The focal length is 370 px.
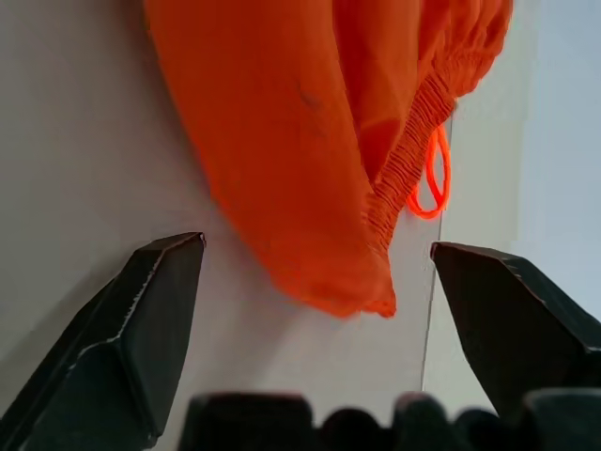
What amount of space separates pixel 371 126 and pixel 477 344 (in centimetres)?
5.8

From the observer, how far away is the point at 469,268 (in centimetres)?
8.5

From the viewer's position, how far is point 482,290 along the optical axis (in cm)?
7.9

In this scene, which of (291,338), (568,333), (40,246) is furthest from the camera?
(291,338)

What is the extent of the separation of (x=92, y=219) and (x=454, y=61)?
0.158 metres

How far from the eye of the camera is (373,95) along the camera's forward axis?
9.5 cm

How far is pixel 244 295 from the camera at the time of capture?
0.122m

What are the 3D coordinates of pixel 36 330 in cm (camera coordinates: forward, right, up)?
(7.9, -5.6, -2.3)

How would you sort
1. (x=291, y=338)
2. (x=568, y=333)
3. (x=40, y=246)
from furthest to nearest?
(x=291, y=338) → (x=40, y=246) → (x=568, y=333)

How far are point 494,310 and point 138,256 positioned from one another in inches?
2.83

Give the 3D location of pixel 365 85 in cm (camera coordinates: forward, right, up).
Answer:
(9.4, 1.8, 3.5)

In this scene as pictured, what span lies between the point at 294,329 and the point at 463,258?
7.6cm

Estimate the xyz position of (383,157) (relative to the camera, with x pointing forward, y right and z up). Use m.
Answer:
(0.104, 0.025, 0.019)

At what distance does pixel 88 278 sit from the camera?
8.5 centimetres

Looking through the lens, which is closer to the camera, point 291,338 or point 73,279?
point 73,279

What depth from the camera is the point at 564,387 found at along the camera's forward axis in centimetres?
5.8

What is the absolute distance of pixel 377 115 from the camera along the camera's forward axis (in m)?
0.096

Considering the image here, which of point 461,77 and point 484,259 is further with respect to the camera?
point 461,77

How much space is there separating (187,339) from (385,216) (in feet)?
0.223

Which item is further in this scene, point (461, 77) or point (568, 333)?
point (461, 77)

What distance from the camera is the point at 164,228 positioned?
97 mm

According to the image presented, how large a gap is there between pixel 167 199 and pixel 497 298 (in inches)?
3.15

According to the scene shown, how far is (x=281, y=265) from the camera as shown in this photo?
0.344 ft
